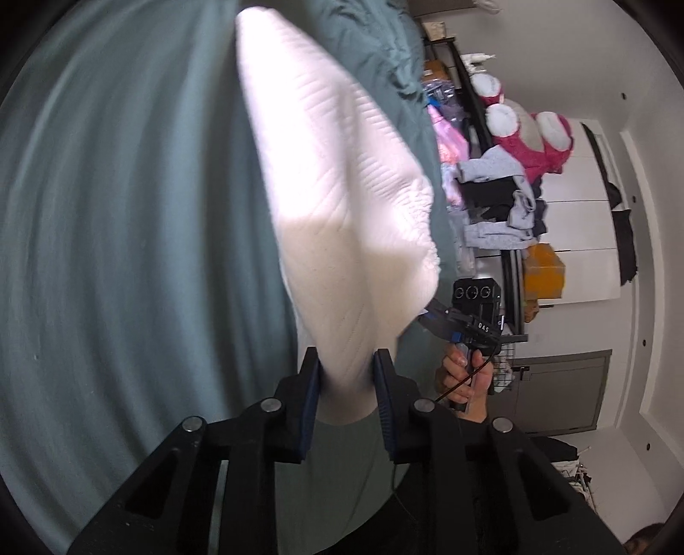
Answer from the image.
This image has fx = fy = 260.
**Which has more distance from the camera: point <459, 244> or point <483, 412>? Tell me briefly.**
Point <459, 244>, I'd say.

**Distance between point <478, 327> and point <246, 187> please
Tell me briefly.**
Best guess: 32.0 cm.

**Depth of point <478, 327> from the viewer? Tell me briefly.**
About 31.7 cm from the camera.

